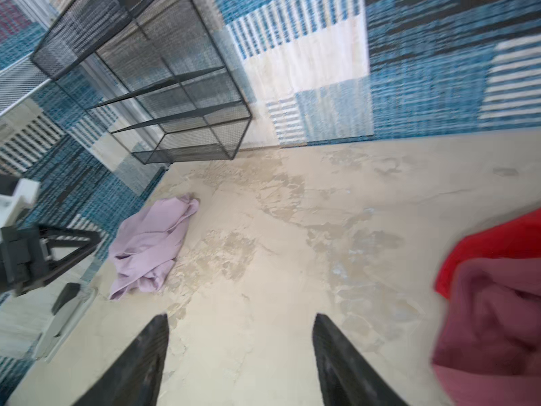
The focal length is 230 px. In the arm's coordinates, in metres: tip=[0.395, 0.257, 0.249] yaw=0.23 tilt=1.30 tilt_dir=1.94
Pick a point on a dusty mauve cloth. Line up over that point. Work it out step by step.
Dusty mauve cloth: at (499, 361)
Spot straight below the gripper: (339, 400)
Gap right in the picture ≈ 0.140 m
Gap up in the picture ≈ 0.013 m
Picture right, in the arm's axes = (cos(yaw), sin(yaw)) = (cos(0.23), sin(0.23)) = (0.974, 0.228)
Picture up, in the arm's axes = (-sin(yaw), cos(yaw)) = (-0.228, 0.974)
Move = gap right · picture right + gap up · picture up = 0.140 · (0.974, 0.228) + 0.013 · (-0.228, 0.974) = (0.133, 0.045) m
New position = tip + move = (0.395, 0.257) + (0.133, 0.045) = (0.528, 0.302) m
Length of the move = √(0.133² + 0.045²) = 0.140 m
Lined up to begin with (within 0.02 m)? 0.140 ≥ 0.02, so no
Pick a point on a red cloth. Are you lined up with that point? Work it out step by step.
Red cloth: at (491, 246)
Spot straight below the gripper: (339, 400)
Gap right in the picture ≈ 0.193 m
Gap up in the picture ≈ 0.105 m
Picture right, in the arm's axes = (cos(yaw), sin(yaw)) = (cos(0.23), sin(0.23)) = (0.974, 0.228)
Picture up, in the arm's axes = (-sin(yaw), cos(yaw)) = (-0.228, 0.974)
Move = gap right · picture right + gap up · picture up = 0.193 · (0.974, 0.228) + 0.105 · (-0.228, 0.974) = (0.164, 0.146) m
New position = tip + move = (0.395, 0.257) + (0.164, 0.146) = (0.559, 0.403) m
Length of the move = √(0.164² + 0.146²) = 0.220 m
Lined up (within 0.02 m)? 0.220 ≥ 0.02, so no
